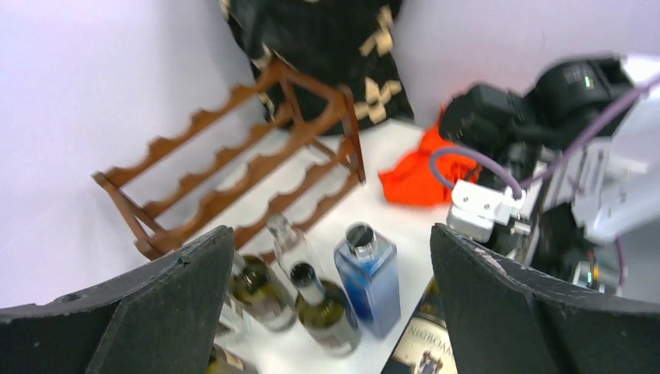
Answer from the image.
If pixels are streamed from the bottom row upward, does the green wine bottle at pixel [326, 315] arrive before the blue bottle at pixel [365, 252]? Yes
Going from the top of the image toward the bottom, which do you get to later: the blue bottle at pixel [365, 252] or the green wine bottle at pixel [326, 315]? The green wine bottle
